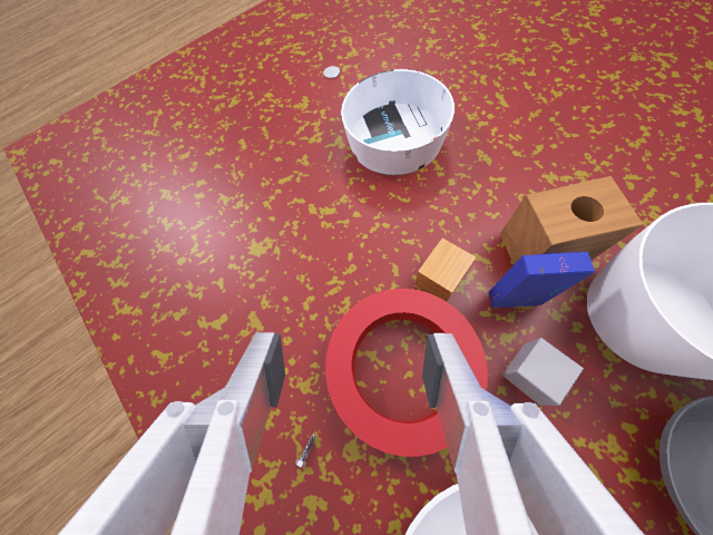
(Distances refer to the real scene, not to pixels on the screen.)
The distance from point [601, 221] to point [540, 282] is 2.6 inches.
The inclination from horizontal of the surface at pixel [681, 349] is 86°.
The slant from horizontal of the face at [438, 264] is 0°.
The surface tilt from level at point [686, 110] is 0°.
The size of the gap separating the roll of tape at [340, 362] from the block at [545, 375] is 0.7 inches.
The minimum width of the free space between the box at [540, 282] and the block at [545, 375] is 1.2 inches.
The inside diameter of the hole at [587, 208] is 0.8 inches.
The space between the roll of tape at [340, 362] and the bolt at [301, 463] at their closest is 1.0 inches.
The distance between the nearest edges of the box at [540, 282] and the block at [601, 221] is 0.5 inches.
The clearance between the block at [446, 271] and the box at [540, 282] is 0.9 inches.
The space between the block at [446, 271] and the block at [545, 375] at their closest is 2.5 inches.
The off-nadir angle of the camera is 24°.
